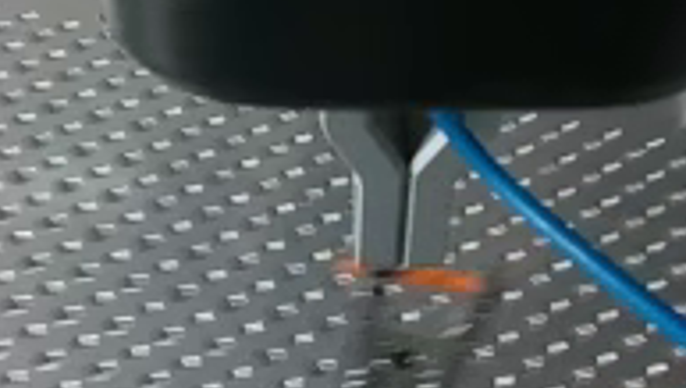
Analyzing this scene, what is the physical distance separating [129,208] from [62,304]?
0.052 m

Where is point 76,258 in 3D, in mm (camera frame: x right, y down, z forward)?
(-107, 26, 432)

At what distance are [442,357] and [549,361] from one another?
16.3 cm

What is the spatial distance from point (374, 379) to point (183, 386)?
13.8 cm

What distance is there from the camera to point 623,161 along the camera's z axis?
496mm

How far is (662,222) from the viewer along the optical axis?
478 mm

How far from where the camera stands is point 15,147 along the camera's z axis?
46.0 centimetres

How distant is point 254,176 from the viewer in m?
0.466

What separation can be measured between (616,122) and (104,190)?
0.238 m

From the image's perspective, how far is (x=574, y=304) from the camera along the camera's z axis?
17.55 inches

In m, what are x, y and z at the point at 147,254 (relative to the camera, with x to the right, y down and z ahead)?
(-0.079, 0.025, 0.437)

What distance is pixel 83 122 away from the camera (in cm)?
47.2

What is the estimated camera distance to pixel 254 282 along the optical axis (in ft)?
1.426

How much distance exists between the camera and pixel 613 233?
47.1 centimetres

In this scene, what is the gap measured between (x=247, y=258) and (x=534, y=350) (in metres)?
0.121

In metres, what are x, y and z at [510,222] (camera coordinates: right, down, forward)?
(0.072, 0.012, 0.467)

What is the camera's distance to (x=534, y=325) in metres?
0.441
